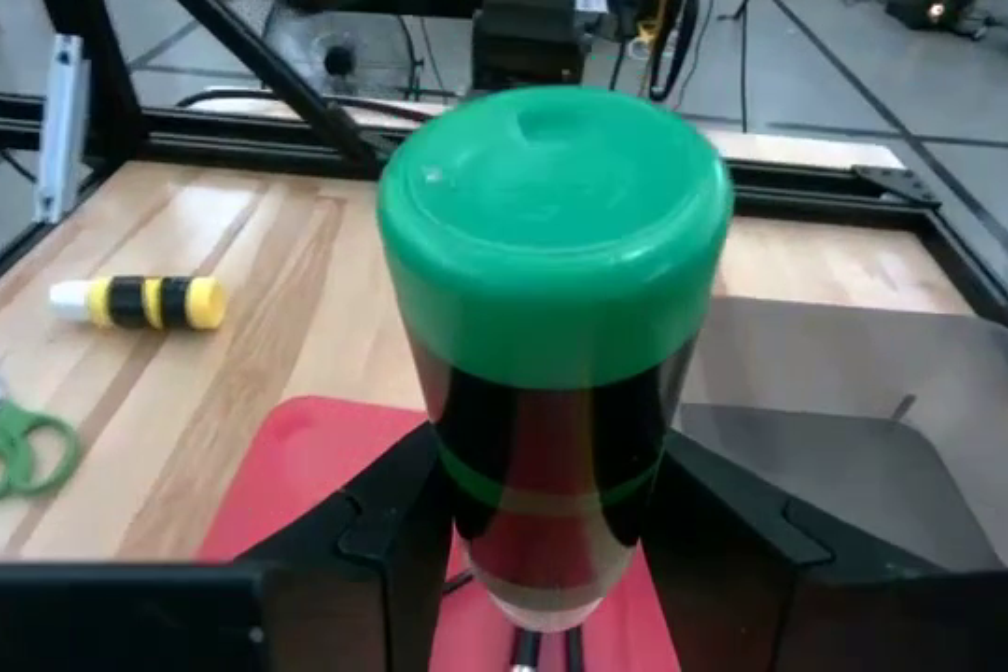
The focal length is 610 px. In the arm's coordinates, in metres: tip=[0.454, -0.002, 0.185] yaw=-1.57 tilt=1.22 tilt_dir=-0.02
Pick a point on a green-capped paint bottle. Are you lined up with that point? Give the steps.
Green-capped paint bottle: pixel (553, 280)
Going straight down, the gripper lands at: (546, 441)
Error right in the image ≈ -0.008 m
Error up in the image ≈ -0.028 m, ignoring height (the point only appears above the landing spot because of the viewpoint)
Image right, in the arm's axes = (cos(yaw), sin(yaw)) = (cos(-1.57), sin(-1.57)) = (0.001, -1.000)
Image up, in the arm's axes = (-sin(yaw), cos(yaw)) = (1.000, 0.001)
Move = error right * image right + error up * image up = -0.008 * (0.001, -1.000) + (-0.028) * (1.000, 0.001) = (-0.028, 0.008) m
Goal = tip + move = (0.454, -0.002) + (-0.028, 0.008) = (0.426, 0.006) m
Distance to move = sqrt((-0.028)^2 + 0.008^2) = 0.029 m
Lined up (within 0.02 m)? 0.029 >= 0.02, so no
